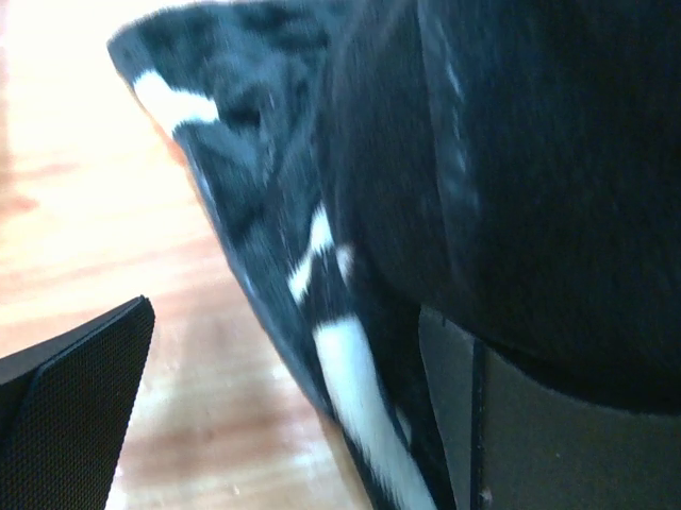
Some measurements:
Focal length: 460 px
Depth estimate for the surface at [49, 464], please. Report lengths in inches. Looks like 3.3 in.
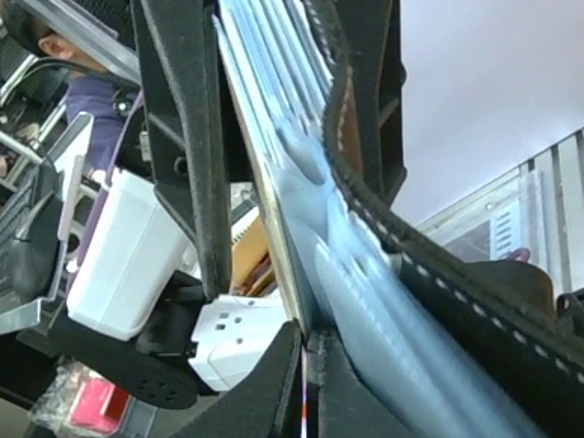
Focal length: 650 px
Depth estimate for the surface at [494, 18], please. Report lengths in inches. Looks like 23.7 in.
